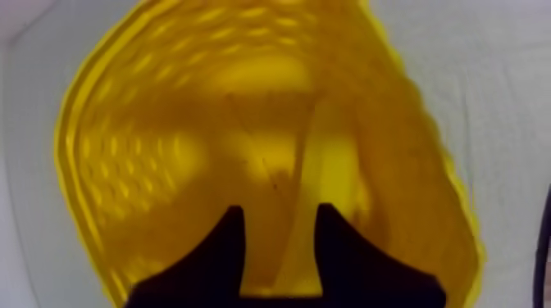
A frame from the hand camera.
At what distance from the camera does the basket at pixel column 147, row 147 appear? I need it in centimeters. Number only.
21.7
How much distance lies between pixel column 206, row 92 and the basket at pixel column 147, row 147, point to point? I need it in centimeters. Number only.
5.9
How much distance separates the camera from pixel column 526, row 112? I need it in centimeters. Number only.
20.0
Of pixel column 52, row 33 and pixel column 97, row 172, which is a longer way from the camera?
pixel column 52, row 33
